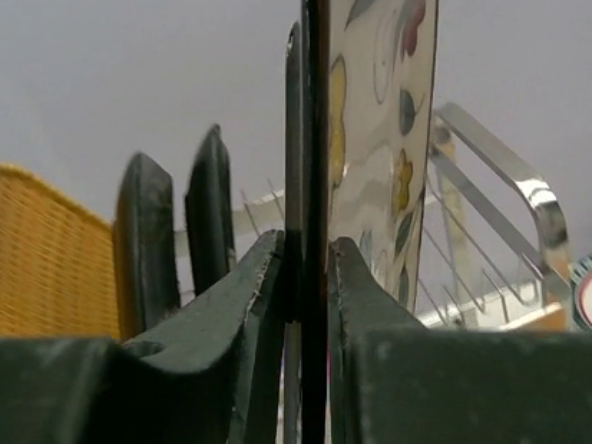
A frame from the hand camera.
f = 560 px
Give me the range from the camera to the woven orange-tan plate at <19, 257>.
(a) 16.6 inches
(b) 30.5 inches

a

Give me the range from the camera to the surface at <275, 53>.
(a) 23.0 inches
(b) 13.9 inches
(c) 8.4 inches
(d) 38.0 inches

a

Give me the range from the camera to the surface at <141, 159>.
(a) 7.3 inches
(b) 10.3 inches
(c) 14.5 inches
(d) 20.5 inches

c

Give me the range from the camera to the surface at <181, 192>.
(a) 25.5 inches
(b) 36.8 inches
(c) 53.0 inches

a

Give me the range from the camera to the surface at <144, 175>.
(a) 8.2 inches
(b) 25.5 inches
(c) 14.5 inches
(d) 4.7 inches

c

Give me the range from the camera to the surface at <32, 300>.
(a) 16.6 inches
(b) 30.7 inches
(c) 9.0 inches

a

